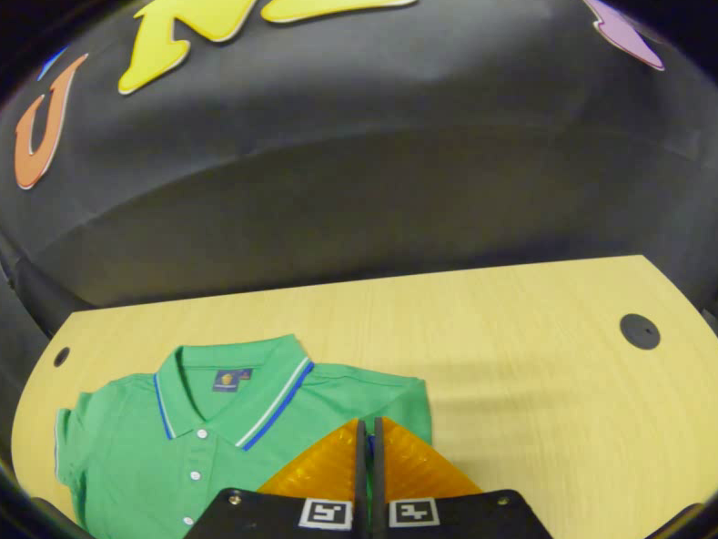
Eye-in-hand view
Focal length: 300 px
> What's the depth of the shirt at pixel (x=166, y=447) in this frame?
approx. 0.164 m
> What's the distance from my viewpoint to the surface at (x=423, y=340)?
approx. 0.246 m
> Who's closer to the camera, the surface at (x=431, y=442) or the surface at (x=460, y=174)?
the surface at (x=431, y=442)
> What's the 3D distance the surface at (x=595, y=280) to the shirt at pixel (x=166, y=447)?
approx. 0.493 m
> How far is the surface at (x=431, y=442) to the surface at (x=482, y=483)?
approx. 0.052 m
